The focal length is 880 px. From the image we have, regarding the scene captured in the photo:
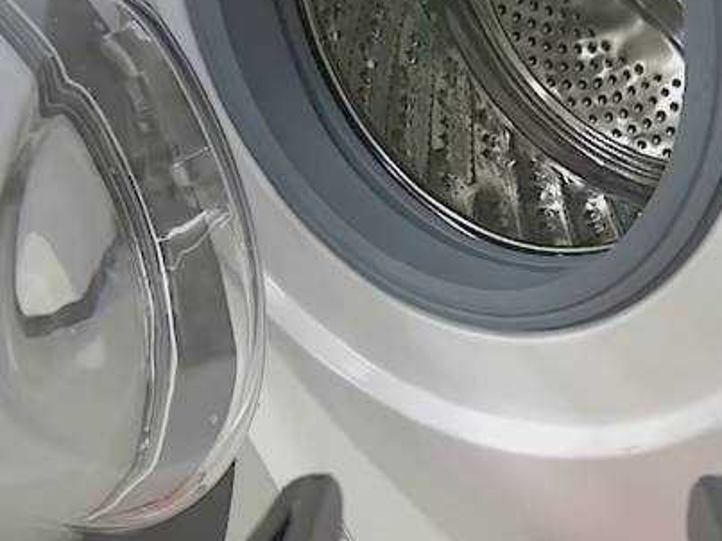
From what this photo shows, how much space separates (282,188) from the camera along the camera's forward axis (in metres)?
0.571

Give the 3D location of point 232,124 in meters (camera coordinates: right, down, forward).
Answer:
(-0.077, -0.087, 0.562)

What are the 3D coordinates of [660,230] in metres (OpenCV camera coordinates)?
(0.141, -0.020, 0.409)

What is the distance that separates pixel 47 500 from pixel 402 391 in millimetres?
292

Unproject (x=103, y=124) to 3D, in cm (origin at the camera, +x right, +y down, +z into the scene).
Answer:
(-10.8, -6.1, 40.0)

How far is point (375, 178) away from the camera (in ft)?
1.933

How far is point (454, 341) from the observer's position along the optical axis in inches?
21.90

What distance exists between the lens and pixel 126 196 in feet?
1.316

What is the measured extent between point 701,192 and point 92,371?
0.273 m

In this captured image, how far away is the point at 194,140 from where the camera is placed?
0.430 meters

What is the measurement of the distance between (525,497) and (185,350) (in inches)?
10.48

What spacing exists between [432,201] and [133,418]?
0.277 metres

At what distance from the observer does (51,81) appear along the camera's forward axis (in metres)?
0.387

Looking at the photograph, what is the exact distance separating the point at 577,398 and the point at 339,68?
26.4 centimetres

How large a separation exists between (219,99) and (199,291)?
18.5 centimetres

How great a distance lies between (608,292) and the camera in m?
0.455

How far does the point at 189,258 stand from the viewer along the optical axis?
0.414 meters

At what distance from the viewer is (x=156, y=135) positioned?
0.418 meters
